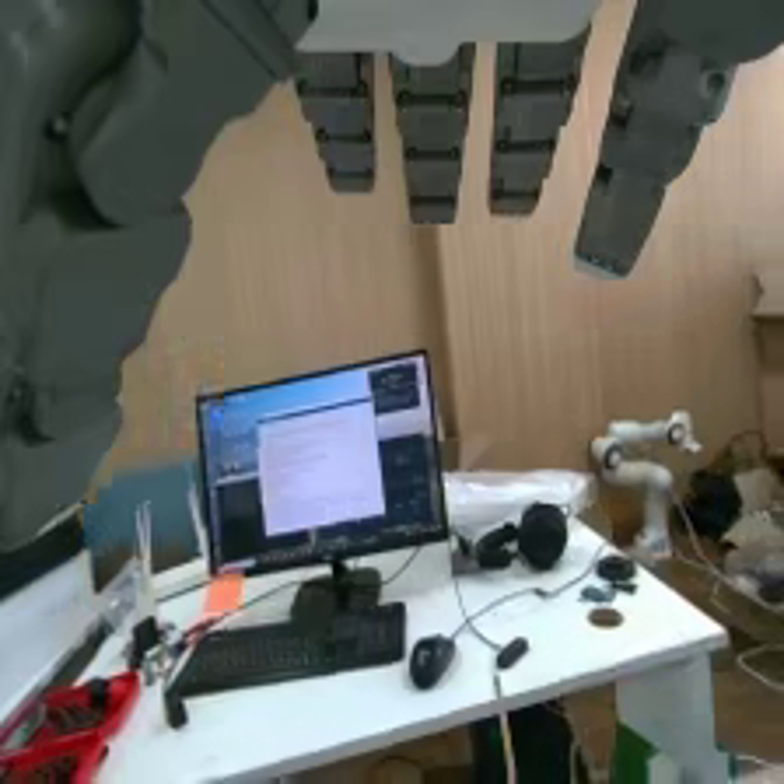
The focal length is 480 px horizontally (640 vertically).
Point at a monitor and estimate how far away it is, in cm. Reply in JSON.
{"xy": [330, 467], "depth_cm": 108.2}
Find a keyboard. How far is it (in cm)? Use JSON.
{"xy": [358, 638], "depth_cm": 92.0}
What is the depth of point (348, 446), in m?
1.083
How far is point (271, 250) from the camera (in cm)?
277.9
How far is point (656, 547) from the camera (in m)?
2.652
